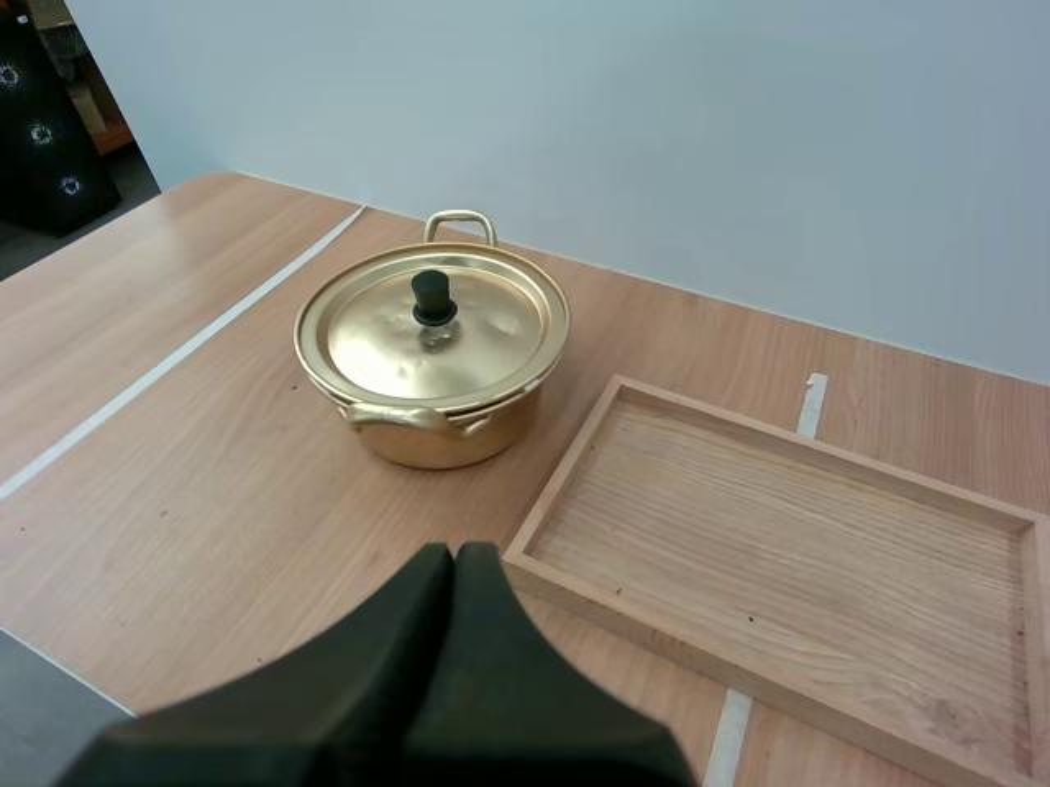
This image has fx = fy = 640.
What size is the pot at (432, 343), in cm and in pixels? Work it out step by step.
Real size ≈ 16.5 cm
Edge pixels: (372, 258), (521, 437)
Size in pixels = √((521 − 372)² + (437 − 258)²) = 233 px
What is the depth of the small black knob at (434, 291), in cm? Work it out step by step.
Real size ≈ 3.4 cm
Edge pixels: (433, 269), (436, 325)
Size in pixels = √((436 − 433)² + (325 − 269)²) = 56 px
Distance = focal length × real size / size in pixels = 640 × 3.4 / 56 = 38.9 cm
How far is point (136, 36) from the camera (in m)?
0.633
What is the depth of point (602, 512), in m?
0.374
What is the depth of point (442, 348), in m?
0.379
